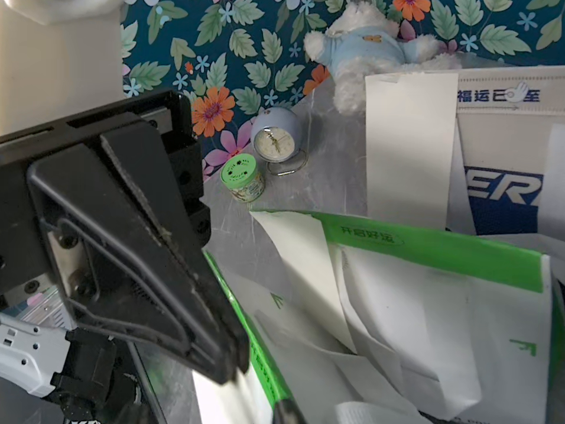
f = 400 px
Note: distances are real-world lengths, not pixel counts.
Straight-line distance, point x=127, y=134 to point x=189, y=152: 40 millimeters.
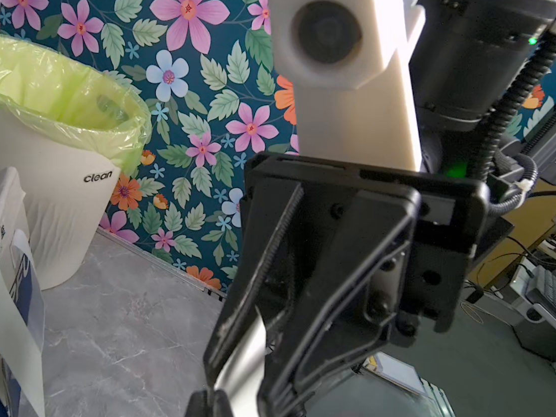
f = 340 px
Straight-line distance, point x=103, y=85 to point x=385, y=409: 874 millimeters.
